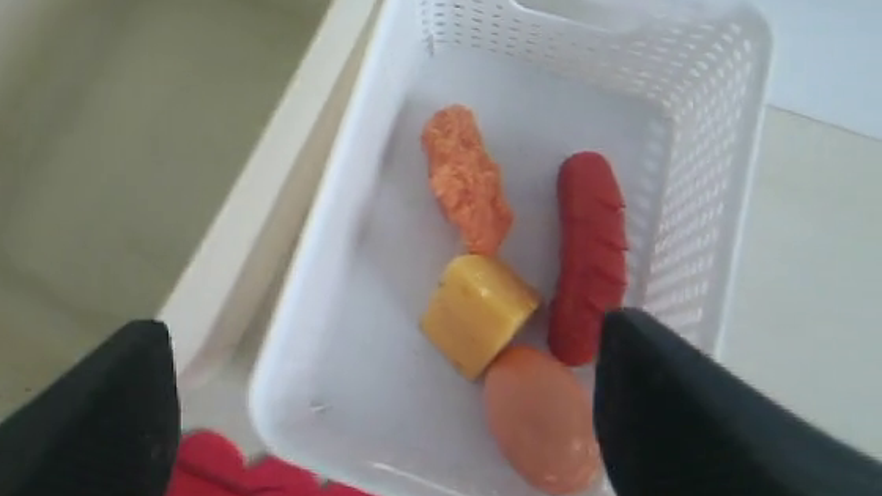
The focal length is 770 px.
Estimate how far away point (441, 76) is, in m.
0.39
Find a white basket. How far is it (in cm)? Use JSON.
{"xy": [381, 336], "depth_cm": 34.8}
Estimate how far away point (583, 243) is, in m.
0.34
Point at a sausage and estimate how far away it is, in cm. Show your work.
Pixel: (591, 251)
Endpoints: (583, 363), (597, 153)
Size in the image = √((597 - 583)² + (363 - 153)²) = 210 px
Physical size ≈ 9.4 cm
Depth = focal length · physical size / size in the image = 770 · 9.4 / 210 = 34.5 cm
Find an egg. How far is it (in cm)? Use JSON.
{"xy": [544, 419], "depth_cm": 30.6}
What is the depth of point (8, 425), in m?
0.09
